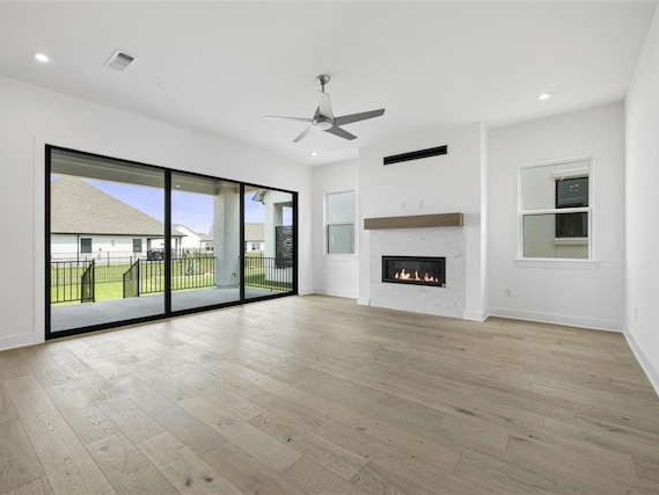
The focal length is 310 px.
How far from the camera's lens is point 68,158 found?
3.99m

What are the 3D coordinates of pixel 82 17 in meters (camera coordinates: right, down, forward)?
(-2.01, -1.86, 2.44)

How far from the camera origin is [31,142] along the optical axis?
11.3 ft

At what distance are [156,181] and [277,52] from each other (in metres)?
3.06

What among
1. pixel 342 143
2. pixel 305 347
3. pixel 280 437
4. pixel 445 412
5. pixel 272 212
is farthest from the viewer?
pixel 272 212

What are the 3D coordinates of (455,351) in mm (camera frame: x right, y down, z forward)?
(1337, 1114, 3419)

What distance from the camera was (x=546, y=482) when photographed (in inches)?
61.1

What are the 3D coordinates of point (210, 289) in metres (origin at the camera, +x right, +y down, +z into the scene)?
(-2.59, 0.90, 6.64)

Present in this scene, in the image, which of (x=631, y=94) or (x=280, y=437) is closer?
(x=280, y=437)

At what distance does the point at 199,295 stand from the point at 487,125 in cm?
601

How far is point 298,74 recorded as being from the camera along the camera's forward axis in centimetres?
336

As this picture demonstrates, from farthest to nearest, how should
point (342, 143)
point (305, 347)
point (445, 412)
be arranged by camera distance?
point (342, 143)
point (305, 347)
point (445, 412)

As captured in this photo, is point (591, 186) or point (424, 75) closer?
point (424, 75)

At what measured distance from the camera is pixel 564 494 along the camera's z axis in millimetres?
1479

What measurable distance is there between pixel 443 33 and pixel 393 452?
3.23m

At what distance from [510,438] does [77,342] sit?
432cm

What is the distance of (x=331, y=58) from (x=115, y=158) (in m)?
3.19

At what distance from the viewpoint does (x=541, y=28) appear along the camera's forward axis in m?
2.77

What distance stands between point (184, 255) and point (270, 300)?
1.85 metres

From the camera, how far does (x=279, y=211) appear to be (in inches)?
284

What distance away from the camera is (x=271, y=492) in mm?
1431

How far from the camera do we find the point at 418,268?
546 centimetres

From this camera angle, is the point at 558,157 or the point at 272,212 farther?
the point at 272,212
